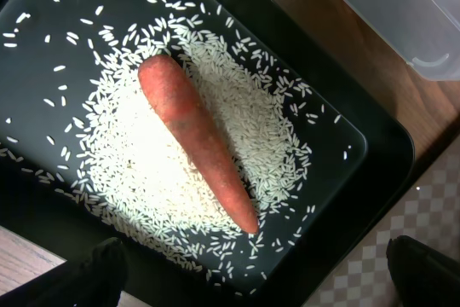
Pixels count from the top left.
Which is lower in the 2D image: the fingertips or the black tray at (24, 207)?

the fingertips

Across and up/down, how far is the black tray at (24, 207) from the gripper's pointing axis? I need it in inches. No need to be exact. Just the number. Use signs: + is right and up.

[-5, -1]

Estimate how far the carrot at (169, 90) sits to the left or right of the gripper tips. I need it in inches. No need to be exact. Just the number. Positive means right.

-2

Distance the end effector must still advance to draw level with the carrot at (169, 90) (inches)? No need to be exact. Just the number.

3

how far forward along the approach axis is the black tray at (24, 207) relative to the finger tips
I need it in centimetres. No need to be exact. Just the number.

6

